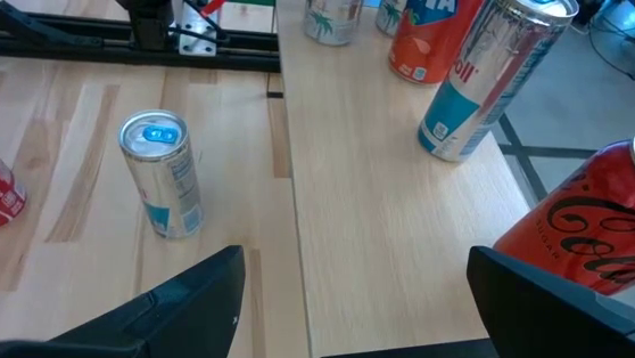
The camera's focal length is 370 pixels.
Input: Horizontally in the image, which side of the gripper is the slim can seen at column 155, row 143 on?
Options: right | left
Output: left
Input: If we drive the gripper forward 16 cm, do the fingertips go past the point where they'd be even with the red can seen at column 608, row 233?
Options: Yes | No
Output: Yes
Input: camera frame: the location of the red can seen at column 608, row 233 relative to the slim can seen at column 155, row 143, as left/right, up/down, forward/back distances?
Options: right: 27.3 cm, down: 6.1 cm, back: 11.3 cm | left: 27.3 cm, down: 6.1 cm, back: 11.3 cm | left: 27.3 cm, up: 6.1 cm, back: 11.3 cm | right: 27.3 cm, up: 6.1 cm, back: 11.3 cm
Output: right: 27.3 cm, down: 6.1 cm, back: 11.3 cm
